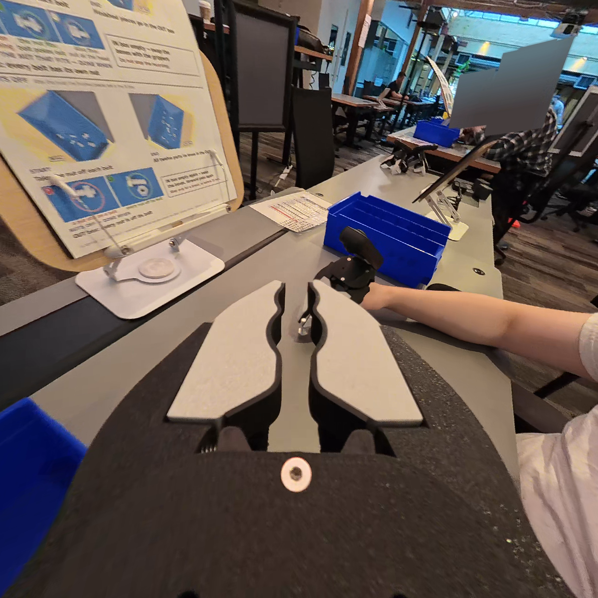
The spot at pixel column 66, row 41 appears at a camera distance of 25 cm.
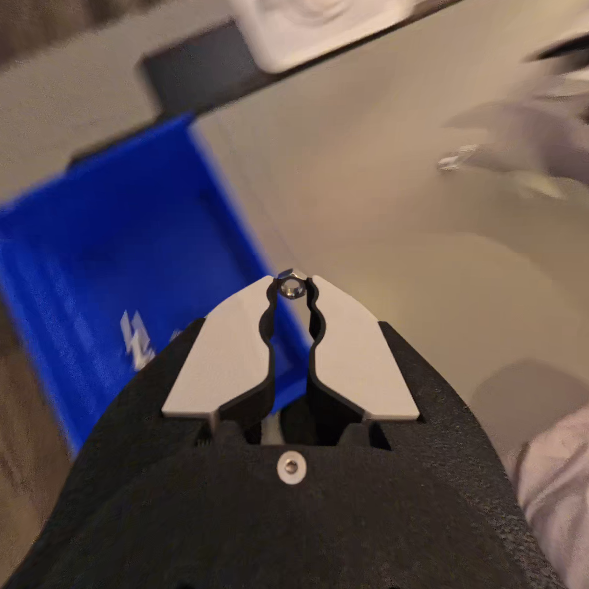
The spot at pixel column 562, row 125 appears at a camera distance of 35 cm.
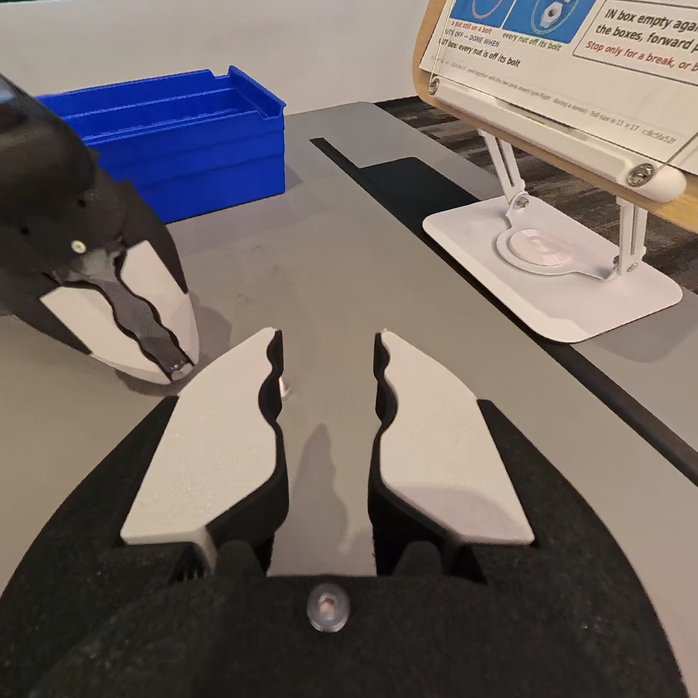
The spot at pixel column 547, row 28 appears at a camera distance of 25 cm.
